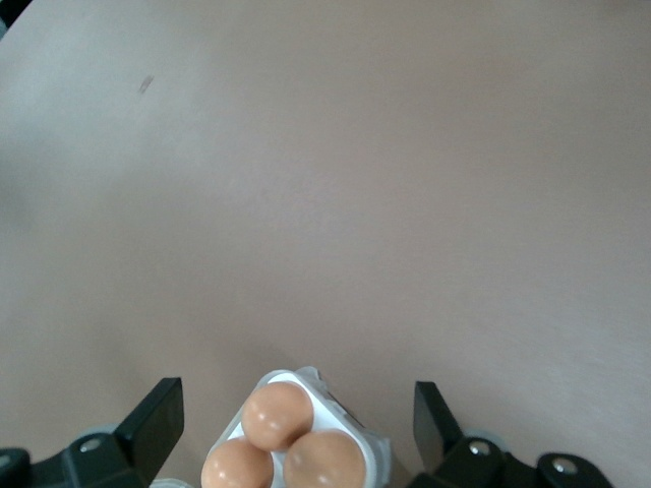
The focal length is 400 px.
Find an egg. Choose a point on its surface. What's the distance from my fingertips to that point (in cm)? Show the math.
Where the fingertips would meet: pixel (302, 388), depth: about 16.4 cm
Egg: pixel (277, 412), depth: about 24.2 cm
Ahead = object depth - fingertip depth = 24.2 - 16.4 = 7.8 cm
Right of the fingertips: about -2.1 cm
Down from the fingertips: about 4.3 cm
Total distance = sqrt(ahead^2 + right^2 + down^2) = sqrt(7.8^2 + (-2.1)^2 + 4.3^2) = 9.2 cm
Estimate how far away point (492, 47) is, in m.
0.333
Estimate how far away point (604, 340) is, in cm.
22.6
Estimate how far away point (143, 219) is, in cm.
45.8
